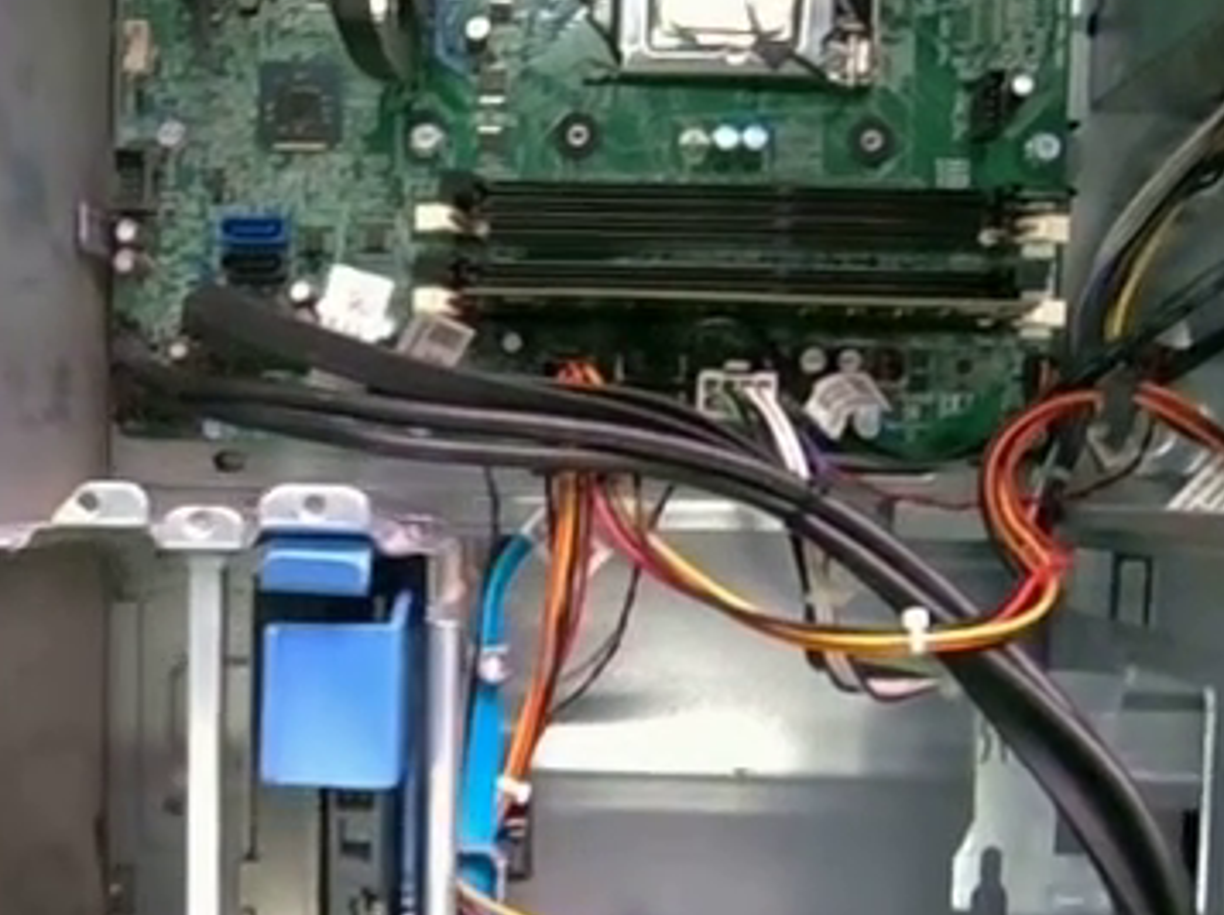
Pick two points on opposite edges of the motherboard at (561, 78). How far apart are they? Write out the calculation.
Actual size ~ 24.2 cm
Edge pixels: (116, 65), (1066, 93)
Apparent size = sqrt((1066 - 116)**2 + (93 - 65)**2) = 950 px
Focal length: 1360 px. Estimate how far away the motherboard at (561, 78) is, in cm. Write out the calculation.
Depth = focal length * actual size / apparent size = 1360 * 24.2 / 950 = 34.6 cm
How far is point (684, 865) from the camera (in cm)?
37.2
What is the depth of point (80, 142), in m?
0.332
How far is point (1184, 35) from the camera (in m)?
0.300
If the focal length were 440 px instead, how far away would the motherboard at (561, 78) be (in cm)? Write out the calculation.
Depth = focal length * actual size / apparent size = 440 * 24.2 / 950 = 11.2 cm
